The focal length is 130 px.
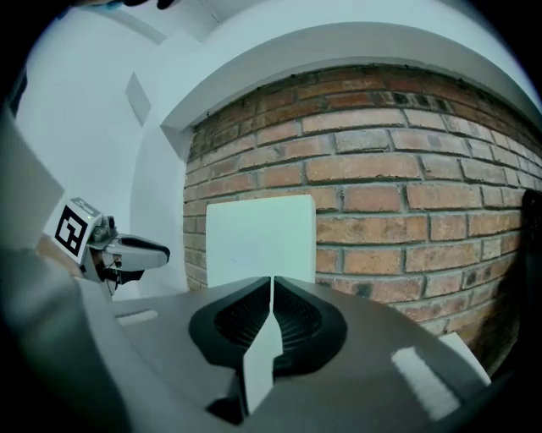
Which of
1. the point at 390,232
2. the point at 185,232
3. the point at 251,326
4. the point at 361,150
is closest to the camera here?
the point at 251,326

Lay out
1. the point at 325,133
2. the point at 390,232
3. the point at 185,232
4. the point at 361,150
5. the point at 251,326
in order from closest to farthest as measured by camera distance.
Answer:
1. the point at 251,326
2. the point at 390,232
3. the point at 361,150
4. the point at 325,133
5. the point at 185,232

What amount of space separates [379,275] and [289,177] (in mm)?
262

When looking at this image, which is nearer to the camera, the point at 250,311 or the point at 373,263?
the point at 250,311

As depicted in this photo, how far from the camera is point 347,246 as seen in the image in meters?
0.209

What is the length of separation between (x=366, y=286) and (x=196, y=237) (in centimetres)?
48.2

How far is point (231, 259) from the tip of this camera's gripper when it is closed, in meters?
0.156

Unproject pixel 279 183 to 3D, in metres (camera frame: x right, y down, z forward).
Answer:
(0.015, -0.067, 0.274)

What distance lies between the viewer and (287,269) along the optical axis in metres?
0.188

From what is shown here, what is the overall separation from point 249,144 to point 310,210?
0.257 m

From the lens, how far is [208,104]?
315mm

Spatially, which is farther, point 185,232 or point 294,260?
point 185,232

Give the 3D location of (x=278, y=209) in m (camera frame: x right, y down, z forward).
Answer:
(0.008, -0.008, 0.202)

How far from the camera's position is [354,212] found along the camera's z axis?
20.7 cm

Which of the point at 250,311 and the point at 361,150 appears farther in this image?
the point at 361,150

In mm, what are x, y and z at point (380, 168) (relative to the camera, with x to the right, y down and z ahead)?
(197, -84, 187)

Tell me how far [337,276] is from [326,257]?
0.144ft

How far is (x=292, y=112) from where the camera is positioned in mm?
266

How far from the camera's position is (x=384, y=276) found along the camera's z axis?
17.5 centimetres

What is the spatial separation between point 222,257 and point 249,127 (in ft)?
1.145

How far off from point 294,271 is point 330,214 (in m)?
0.122

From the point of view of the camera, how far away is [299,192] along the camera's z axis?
0.832 ft

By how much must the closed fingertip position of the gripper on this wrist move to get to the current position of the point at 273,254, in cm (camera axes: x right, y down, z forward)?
(0.8, 1.2, 9.3)

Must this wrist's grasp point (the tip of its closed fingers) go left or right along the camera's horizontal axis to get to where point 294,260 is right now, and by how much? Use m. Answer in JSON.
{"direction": "right", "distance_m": 0.039}

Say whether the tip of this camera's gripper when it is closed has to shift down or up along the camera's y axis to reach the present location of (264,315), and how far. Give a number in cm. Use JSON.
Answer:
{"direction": "down", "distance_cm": 3.4}

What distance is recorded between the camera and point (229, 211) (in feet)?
0.810

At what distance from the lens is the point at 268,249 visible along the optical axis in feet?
0.670
